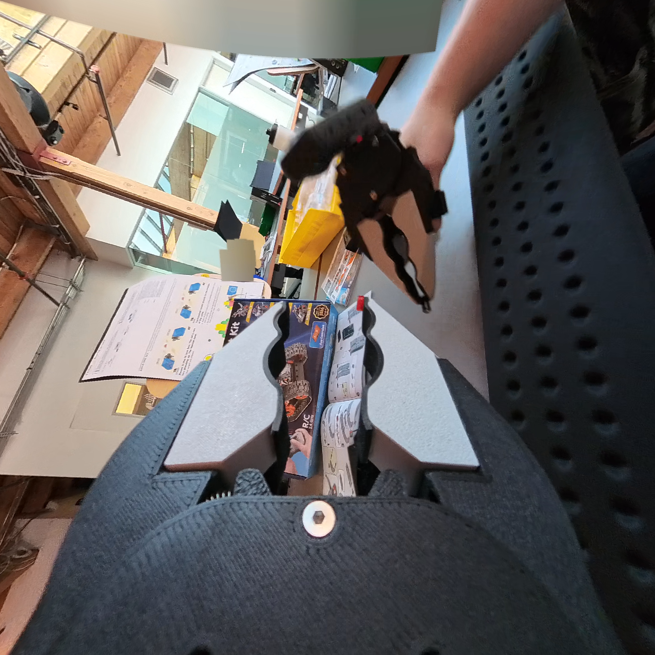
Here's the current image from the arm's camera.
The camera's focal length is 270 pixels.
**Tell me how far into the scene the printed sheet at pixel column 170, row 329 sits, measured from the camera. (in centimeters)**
65.6 centimeters.

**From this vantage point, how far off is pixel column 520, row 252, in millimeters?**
Somewhere near 222 millimeters.

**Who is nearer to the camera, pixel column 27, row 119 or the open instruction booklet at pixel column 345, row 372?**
Looks like the open instruction booklet at pixel column 345, row 372.

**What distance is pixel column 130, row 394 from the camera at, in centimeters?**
396.9 centimeters, roughly.

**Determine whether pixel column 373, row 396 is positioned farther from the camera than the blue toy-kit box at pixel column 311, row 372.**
No

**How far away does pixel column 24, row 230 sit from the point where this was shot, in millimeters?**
Its depth is about 3425 millimeters.

